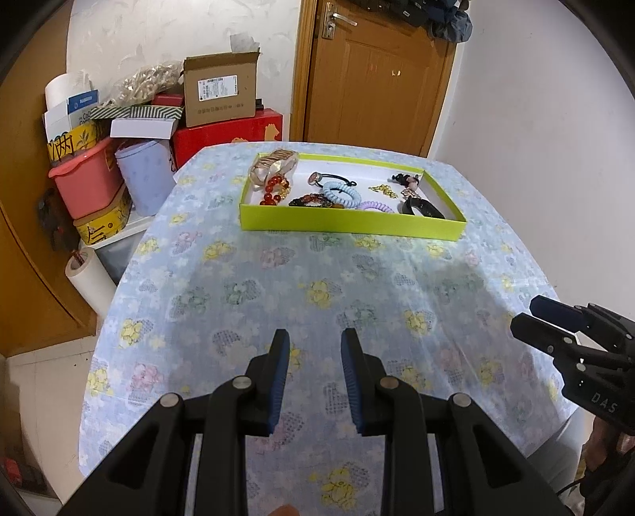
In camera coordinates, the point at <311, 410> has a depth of 146 mm.
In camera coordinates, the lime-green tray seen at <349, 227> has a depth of 267 mm.
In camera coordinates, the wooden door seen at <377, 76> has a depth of 839 mm.
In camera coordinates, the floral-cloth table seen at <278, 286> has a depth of 215 mm.
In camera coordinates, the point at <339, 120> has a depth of 968 mm.
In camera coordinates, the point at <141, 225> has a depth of 656 mm.
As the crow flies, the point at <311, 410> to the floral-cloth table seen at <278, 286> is 110 mm.
